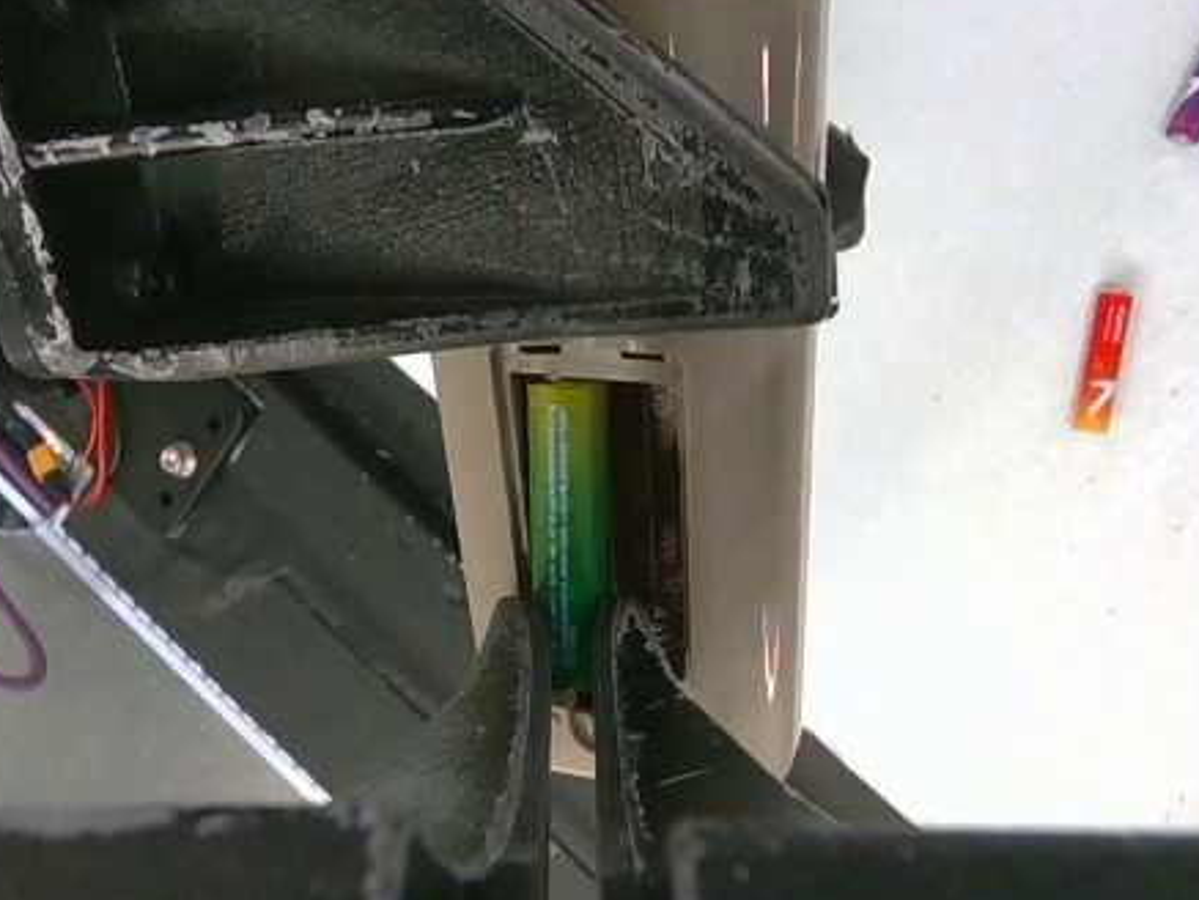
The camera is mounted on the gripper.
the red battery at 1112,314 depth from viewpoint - 32.5cm.
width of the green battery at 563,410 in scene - 1.0cm.
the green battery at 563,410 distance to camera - 13.3cm.
